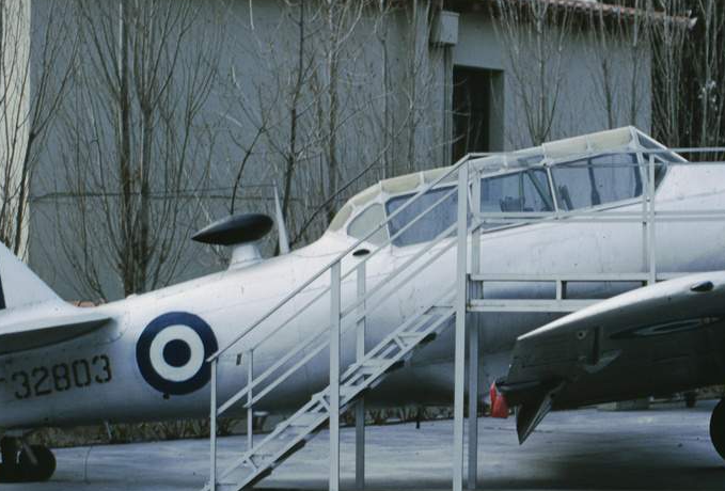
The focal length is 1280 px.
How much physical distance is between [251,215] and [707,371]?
4.32 m

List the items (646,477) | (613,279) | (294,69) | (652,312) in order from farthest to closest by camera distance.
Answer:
(294,69) > (646,477) > (613,279) > (652,312)

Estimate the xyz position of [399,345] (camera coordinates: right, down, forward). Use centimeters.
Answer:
(32, 85, 1082)

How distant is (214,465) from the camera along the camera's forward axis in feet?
34.8

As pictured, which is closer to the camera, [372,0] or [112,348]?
[112,348]

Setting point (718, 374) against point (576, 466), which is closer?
point (718, 374)

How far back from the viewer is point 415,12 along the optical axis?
24006mm

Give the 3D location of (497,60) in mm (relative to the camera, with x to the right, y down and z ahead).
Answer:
(2792, -3841, 26451)

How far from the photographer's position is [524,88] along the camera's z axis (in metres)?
25.3

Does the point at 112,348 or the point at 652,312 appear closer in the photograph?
the point at 652,312

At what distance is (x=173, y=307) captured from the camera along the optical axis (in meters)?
11.6

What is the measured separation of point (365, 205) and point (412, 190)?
1.74 ft

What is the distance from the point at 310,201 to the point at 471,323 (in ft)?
34.2

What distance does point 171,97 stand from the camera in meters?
20.5

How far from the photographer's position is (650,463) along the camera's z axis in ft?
45.7

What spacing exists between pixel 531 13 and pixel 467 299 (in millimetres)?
16264

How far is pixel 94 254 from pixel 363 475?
30.7ft

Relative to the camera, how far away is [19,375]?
1153 cm

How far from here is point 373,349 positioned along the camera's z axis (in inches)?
440

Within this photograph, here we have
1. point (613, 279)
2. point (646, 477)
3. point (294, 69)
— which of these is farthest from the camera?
point (294, 69)

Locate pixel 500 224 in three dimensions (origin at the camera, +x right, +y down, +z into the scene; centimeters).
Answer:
(124, -19, 1141)

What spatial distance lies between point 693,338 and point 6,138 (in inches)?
451

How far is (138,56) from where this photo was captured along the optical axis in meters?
18.5
